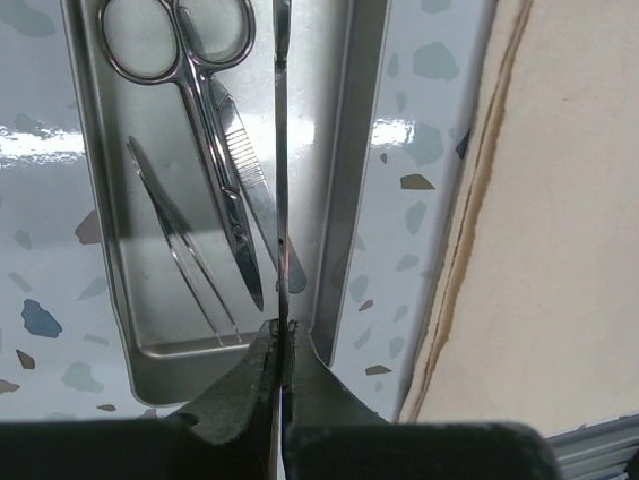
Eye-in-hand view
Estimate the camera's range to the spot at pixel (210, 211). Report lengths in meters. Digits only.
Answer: 0.177
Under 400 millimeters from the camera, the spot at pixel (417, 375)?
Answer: Yes
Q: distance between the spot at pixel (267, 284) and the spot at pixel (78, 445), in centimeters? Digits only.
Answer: 17.3
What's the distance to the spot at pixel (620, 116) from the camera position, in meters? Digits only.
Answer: 0.208
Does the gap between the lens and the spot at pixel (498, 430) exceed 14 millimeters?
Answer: Yes
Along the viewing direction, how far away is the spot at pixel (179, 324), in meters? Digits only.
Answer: 0.201
